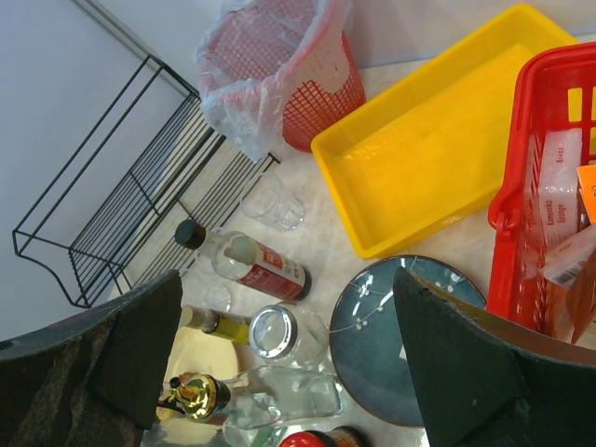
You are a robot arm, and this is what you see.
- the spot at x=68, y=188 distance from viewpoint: 80.1cm.
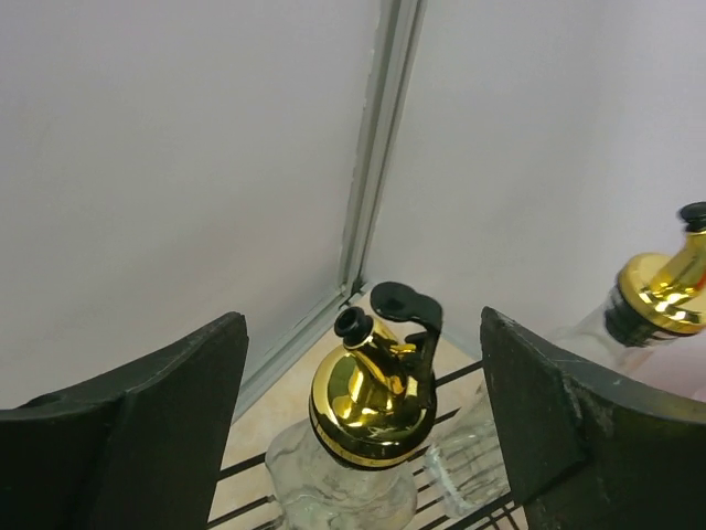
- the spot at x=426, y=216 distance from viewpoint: 53.5cm.
